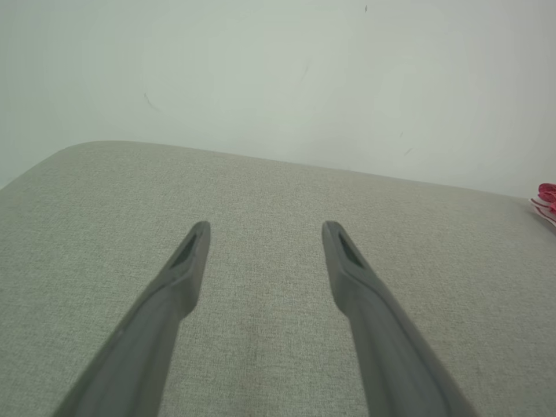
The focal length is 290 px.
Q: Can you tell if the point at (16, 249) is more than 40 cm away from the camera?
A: No.
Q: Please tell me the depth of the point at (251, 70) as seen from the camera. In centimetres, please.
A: Approximately 52.8 cm.
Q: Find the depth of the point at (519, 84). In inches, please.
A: Approximately 21.8 in.
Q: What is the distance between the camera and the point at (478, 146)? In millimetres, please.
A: Approximately 627 mm.
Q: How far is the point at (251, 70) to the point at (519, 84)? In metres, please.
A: Approximately 0.529 m.
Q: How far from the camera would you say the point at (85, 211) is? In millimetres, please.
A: Approximately 283 mm.
